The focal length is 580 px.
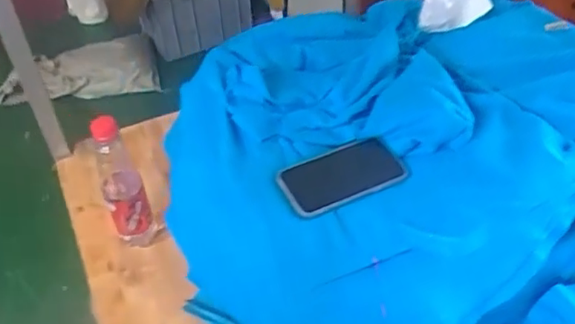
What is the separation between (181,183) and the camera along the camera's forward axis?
2.670 feet

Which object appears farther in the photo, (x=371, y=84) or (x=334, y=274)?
(x=371, y=84)

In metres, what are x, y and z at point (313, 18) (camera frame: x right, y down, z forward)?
(0.041, -0.232, 0.942)

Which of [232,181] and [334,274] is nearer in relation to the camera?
[334,274]

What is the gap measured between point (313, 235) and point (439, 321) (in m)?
0.155

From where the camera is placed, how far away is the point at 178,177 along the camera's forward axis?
82.3cm

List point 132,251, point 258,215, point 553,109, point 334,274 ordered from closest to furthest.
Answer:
point 334,274 < point 258,215 < point 553,109 < point 132,251

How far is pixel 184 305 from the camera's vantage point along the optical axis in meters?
0.757

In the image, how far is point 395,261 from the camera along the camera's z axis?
0.591 metres

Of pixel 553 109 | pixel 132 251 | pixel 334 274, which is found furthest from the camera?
pixel 132 251

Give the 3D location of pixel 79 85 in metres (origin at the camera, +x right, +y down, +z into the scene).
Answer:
(-0.887, -0.327, 2.488)

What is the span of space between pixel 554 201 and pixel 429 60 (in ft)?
0.858

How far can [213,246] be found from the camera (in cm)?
72.9

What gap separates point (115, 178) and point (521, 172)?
1.652ft

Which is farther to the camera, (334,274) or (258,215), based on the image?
(258,215)

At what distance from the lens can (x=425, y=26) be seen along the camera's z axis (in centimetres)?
92.5

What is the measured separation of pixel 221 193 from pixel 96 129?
16.9 cm

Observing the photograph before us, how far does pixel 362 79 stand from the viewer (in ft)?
2.566

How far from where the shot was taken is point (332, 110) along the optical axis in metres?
0.759

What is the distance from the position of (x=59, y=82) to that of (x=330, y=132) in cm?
208.4

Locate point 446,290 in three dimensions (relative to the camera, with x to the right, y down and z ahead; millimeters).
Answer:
(162, 131, 594)

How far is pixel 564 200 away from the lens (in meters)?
0.663

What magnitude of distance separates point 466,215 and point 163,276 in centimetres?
42.0
